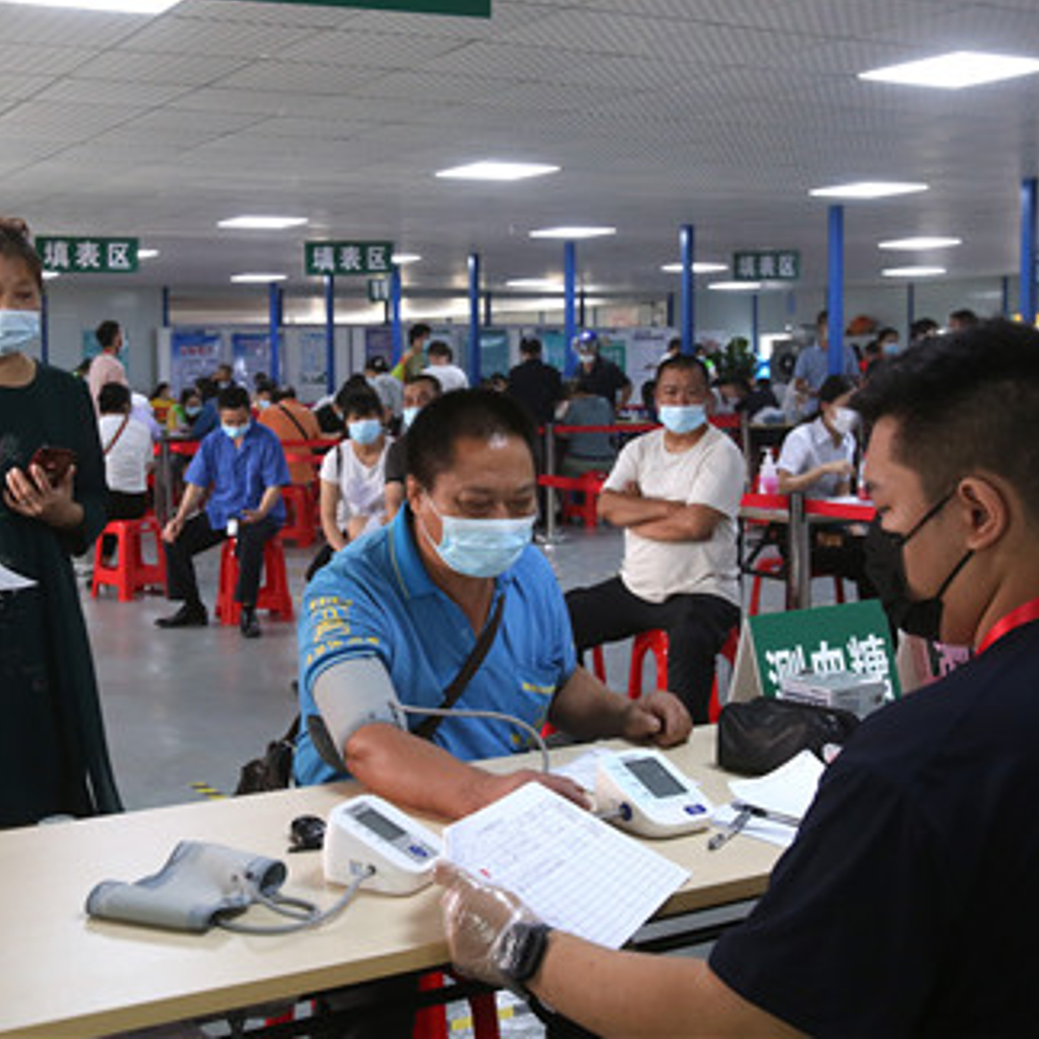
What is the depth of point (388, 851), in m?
1.833
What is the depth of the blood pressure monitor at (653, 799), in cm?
208.5
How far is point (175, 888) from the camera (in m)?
1.771
